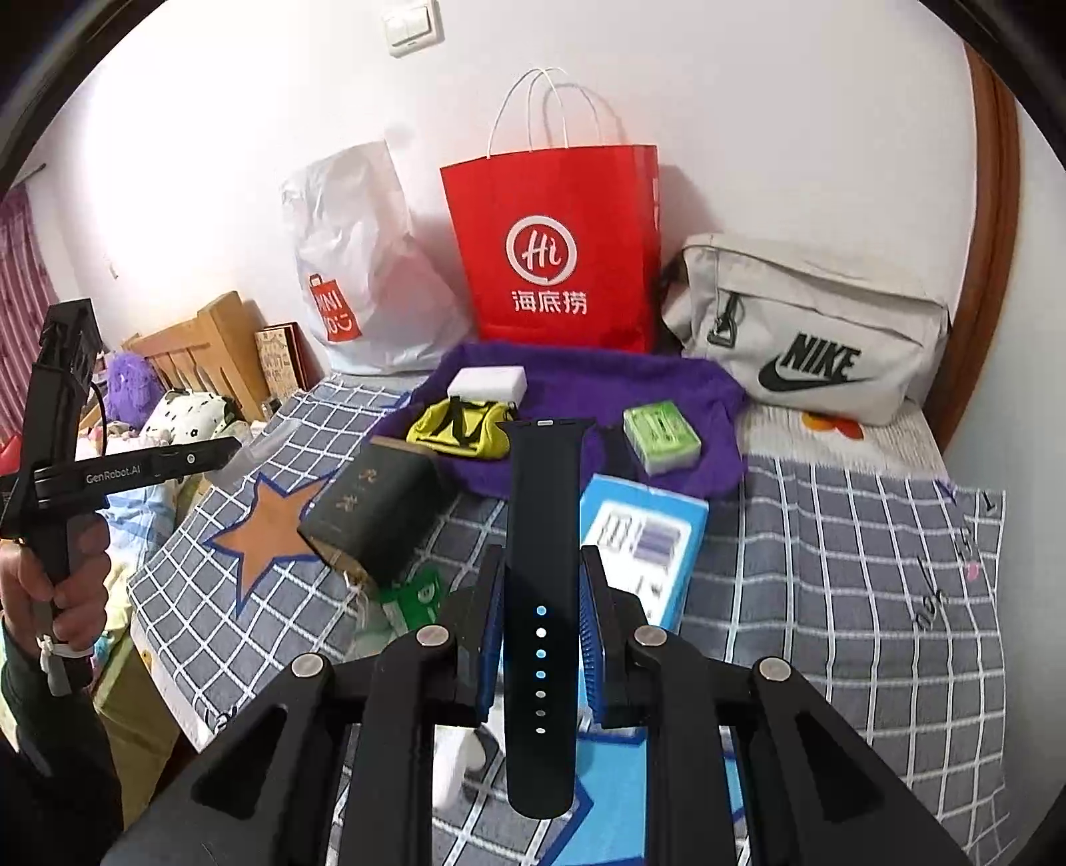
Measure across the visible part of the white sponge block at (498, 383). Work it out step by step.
Physical size ≈ 8.7 cm
Edge pixels: (453, 380), (527, 386)
Size in the image = √((527 - 453)² + (386 - 380)²) = 74 px
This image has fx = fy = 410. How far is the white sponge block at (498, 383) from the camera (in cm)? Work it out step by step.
Depth = focal length × physical size / size in the image = 410 × 8.7 / 74 = 48.2 cm
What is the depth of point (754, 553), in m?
0.287
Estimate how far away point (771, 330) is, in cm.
36.7
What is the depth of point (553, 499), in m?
0.114
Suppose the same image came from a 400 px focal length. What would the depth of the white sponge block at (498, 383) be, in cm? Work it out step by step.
Depth = focal length × physical size / size in the image = 400 × 8.7 / 74 = 47.0 cm
